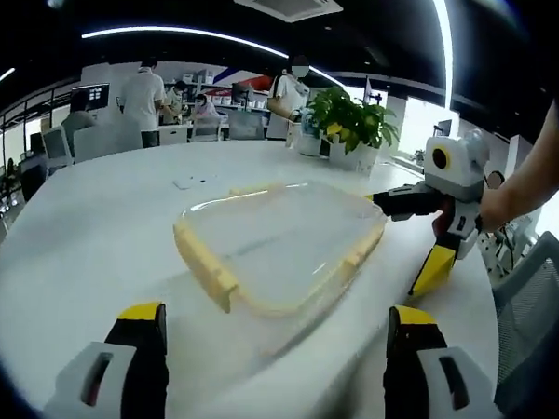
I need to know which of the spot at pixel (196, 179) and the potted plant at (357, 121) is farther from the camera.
the potted plant at (357, 121)
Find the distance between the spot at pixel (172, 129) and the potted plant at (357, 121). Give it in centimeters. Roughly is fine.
roughly 290 cm
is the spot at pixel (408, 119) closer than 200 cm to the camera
no
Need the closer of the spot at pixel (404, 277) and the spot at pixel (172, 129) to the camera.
the spot at pixel (404, 277)
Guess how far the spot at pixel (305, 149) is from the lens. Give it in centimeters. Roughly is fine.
roughly 88 cm
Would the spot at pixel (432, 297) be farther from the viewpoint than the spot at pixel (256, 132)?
no
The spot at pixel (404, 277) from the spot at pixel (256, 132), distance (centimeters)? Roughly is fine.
roughly 260 cm
